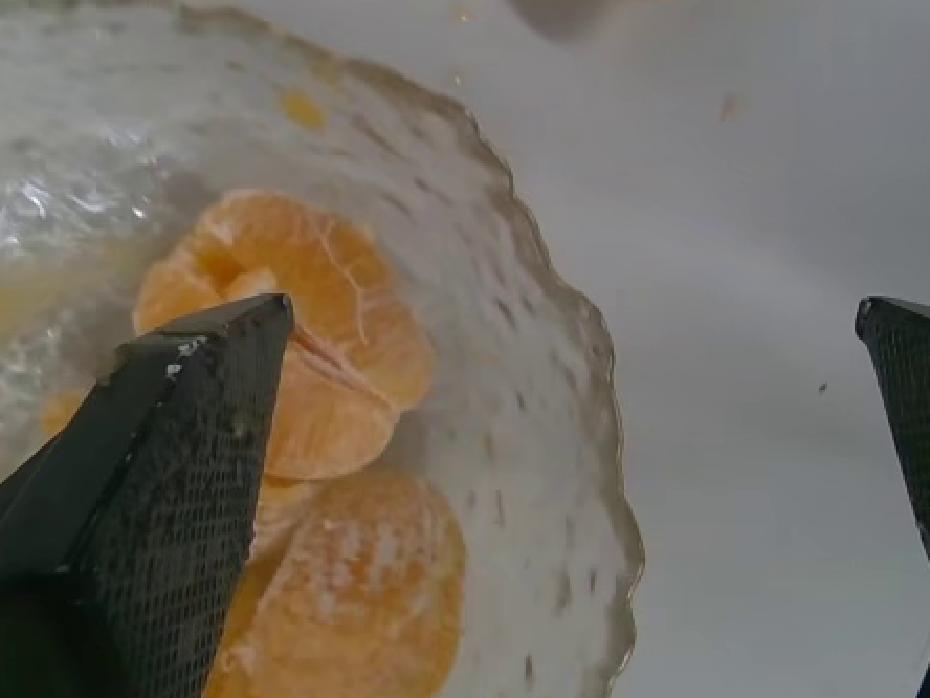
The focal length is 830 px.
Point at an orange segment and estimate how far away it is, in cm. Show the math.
Position in the image: (357, 627)
Opposite edges: (275, 576), (449, 668)
Size in the image = sqrt((449 - 275)^2 + (668 - 576)^2) = 197 px
Actual size ≈ 4.0 cm
Distance from the camera = focal length * actual size / size in the image = 830 * 4.0 / 197 = 16.9 cm
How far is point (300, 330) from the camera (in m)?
0.17
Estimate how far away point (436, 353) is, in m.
0.19
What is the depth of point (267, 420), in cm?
9.8
